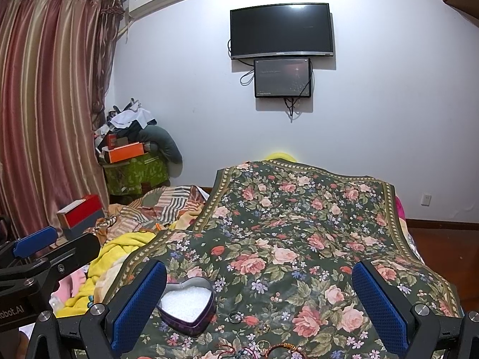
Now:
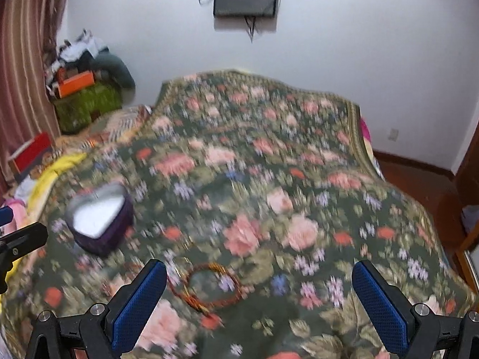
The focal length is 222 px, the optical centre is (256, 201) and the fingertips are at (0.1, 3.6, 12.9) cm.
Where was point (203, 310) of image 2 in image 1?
out of view
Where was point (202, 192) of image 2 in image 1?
[274, 288]
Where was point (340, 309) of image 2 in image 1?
out of view
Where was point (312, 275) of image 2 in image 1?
[359, 348]
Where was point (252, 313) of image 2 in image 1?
out of view
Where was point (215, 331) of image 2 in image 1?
out of view
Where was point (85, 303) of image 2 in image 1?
out of view
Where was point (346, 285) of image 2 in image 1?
[382, 353]
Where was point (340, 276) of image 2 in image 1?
[378, 349]
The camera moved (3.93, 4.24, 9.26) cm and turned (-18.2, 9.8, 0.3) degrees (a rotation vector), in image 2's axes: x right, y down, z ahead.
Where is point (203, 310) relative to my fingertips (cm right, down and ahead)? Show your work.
Match in image 1: out of view, so can't triangulate
Depth by eye ≈ 18.8 cm
Right of the camera ≈ -5.1 cm
Down from the camera ≈ 10.4 cm
Offset = (right, down, depth) - fingertips = (-5.1, 10.4, 18.8) - (0.1, 3.6, 12.9) = (-5.2, 6.8, 5.9) cm
Would closing now pinch that exact spot? no
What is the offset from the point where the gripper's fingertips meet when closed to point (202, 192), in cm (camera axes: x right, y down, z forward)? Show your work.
Match in image 1: (274, 288)
Lens distortion: too large to triangulate
Depth by eye ≈ 28.8 cm
Right of the camera ≈ -7.2 cm
Down from the camera ≈ -1.2 cm
Offset = (right, down, depth) - fingertips = (-7.2, -1.2, 28.8) - (0.1, 3.6, 12.9) = (-7.3, -4.8, 15.9) cm
Would closing now pinch that exact spot? no
